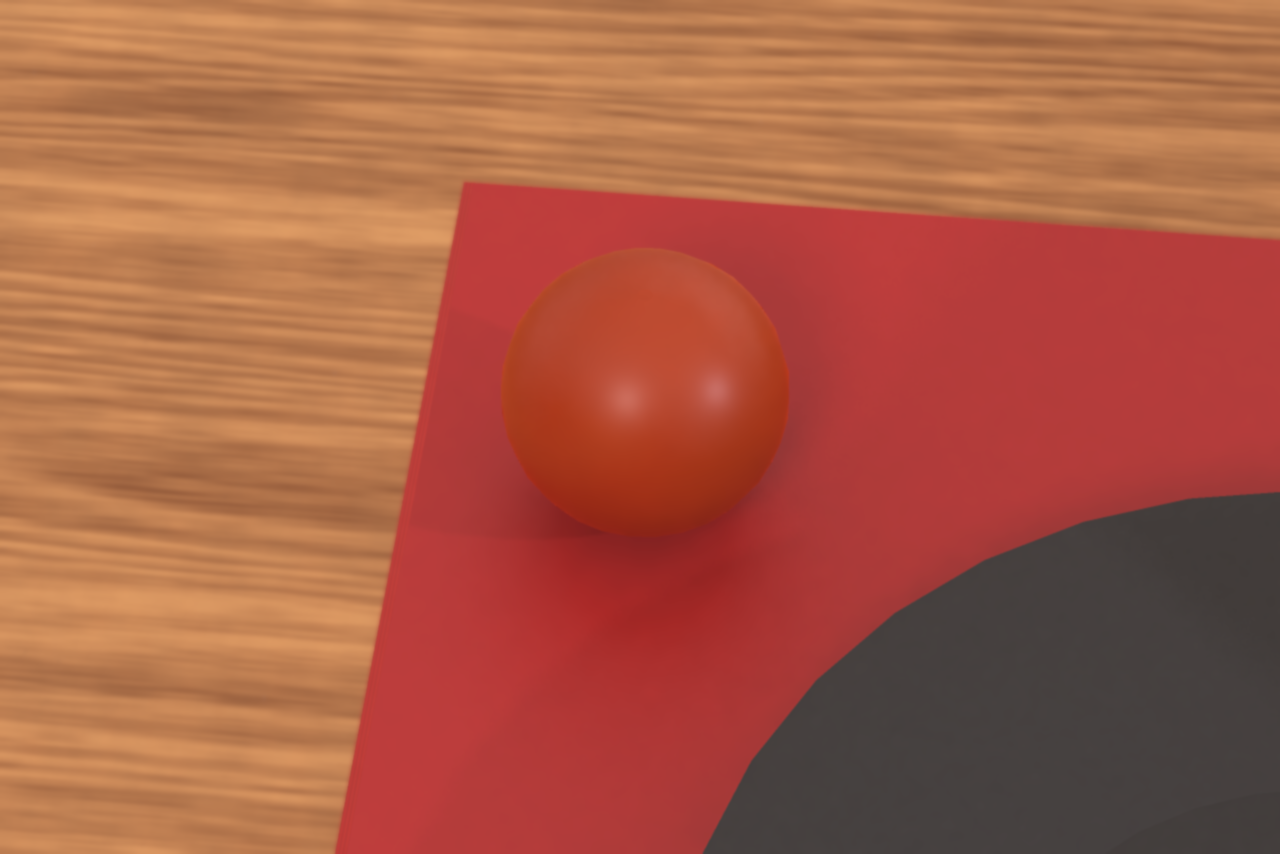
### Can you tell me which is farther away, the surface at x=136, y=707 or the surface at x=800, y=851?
The surface at x=136, y=707.

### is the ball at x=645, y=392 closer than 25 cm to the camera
No.

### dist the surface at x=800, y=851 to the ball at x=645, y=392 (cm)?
6.5 cm.

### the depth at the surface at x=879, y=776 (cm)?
39.4 cm.

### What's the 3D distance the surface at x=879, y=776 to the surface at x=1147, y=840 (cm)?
3.7 cm.

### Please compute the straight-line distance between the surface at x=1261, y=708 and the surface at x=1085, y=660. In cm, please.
2.4 cm.

